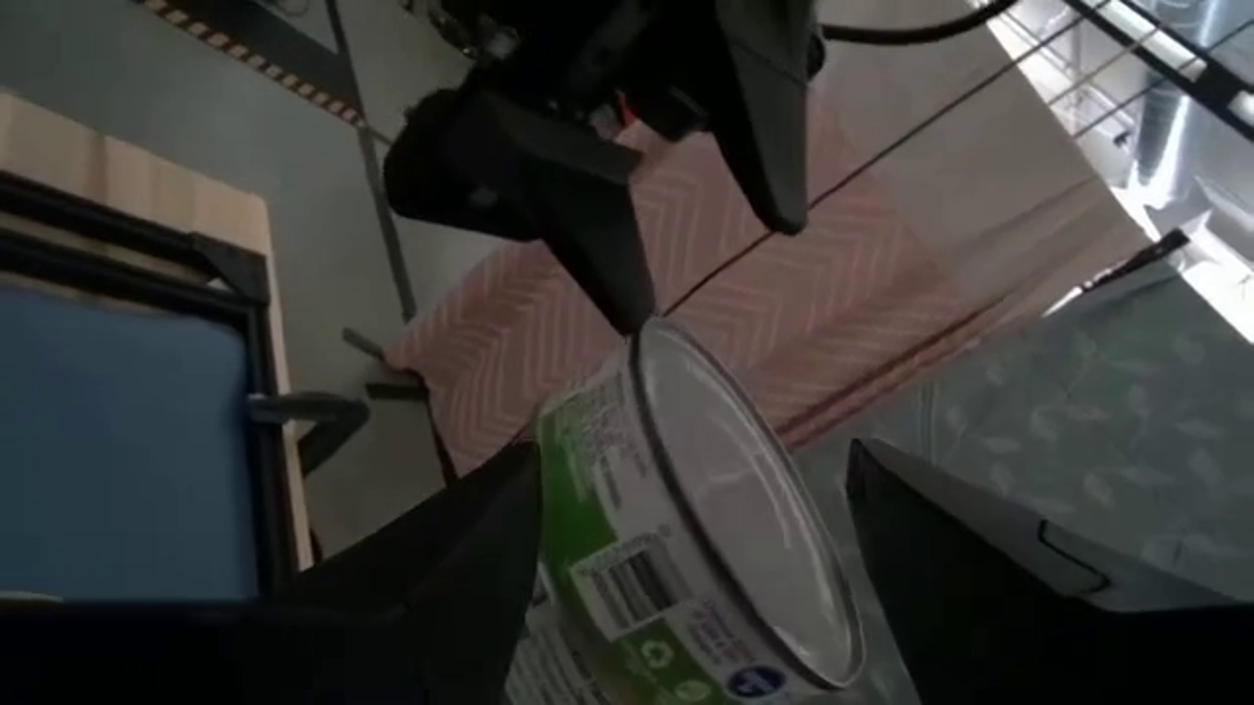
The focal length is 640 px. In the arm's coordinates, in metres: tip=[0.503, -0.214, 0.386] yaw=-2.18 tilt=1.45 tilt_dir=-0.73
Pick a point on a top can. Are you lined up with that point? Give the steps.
Top can: pixel (684, 519)
Going straight down, the gripper lands at: (644, 496)
Offset right in the picture ≈ 0.006 m
Offset up in the picture ≈ -0.005 m
Picture right, in the arm's axes = (cos(yaw), sin(yaw)) = (cos(-2.18), sin(-2.18)) = (-0.572, -0.820)
Picture up, in the arm's axes = (-sin(yaw), cos(yaw)) = (0.820, -0.572)
Move = offset right × picture right + offset up × picture up = 0.006 × (-0.572, -0.820) + (-0.005) × (0.820, -0.572) = (-0.008, -0.002) m
New position = tip + move = (0.503, -0.214) + (-0.008, -0.002) = (0.495, -0.216) m
Distance to move = √((-0.008)² + (-0.002)²) = 0.008 m
Lined up (within 0.02 m)? 0.008 < 0.02, so yes
